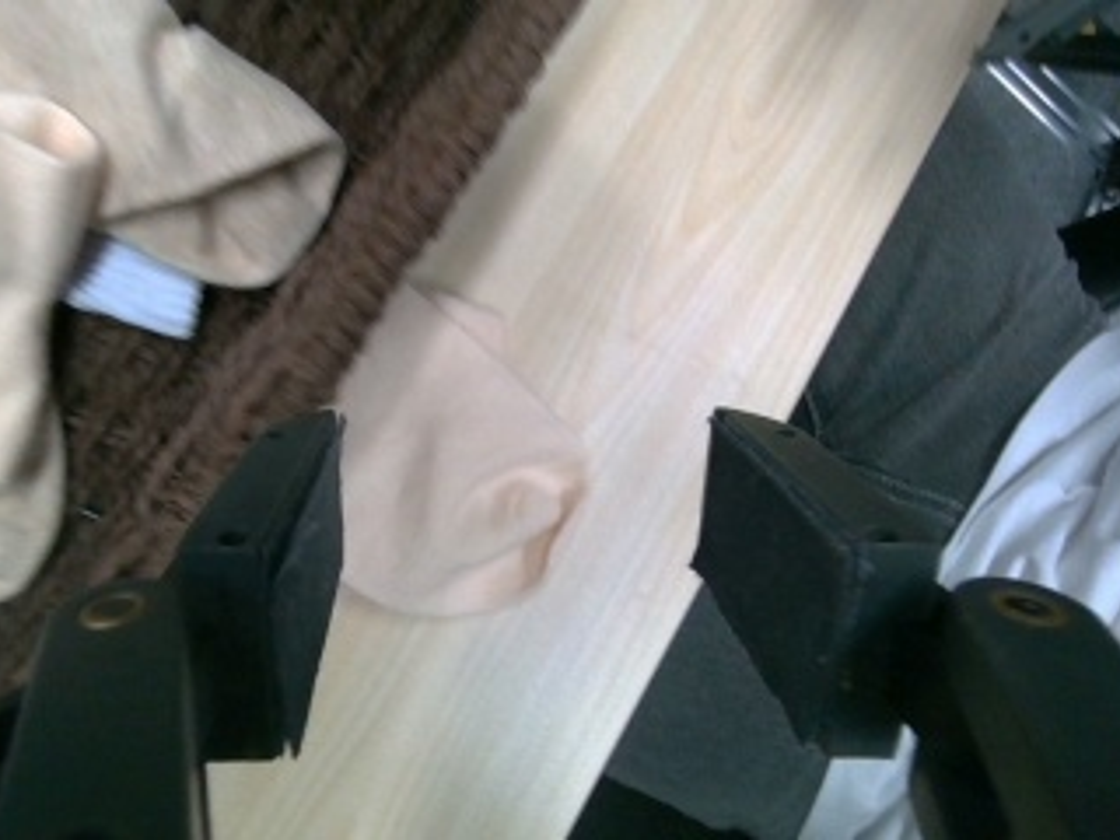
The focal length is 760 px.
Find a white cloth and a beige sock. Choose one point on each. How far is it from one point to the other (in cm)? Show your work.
White cloth: at (1076, 526), depth ≈ 33.3 cm
Beige sock: at (463, 460), depth ≈ 24.1 cm
Offset in the image plane ≈ 27.5 cm
Depth offset = 33.3 - 24.1 = 9.2 cm
Straight-line distance = √(offset in the image plane² + depth offset²) = √(27.5² + 9.2²) = 29.0 cm
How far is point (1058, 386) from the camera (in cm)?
38.1
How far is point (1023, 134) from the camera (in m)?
1.152
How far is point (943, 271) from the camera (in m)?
0.380
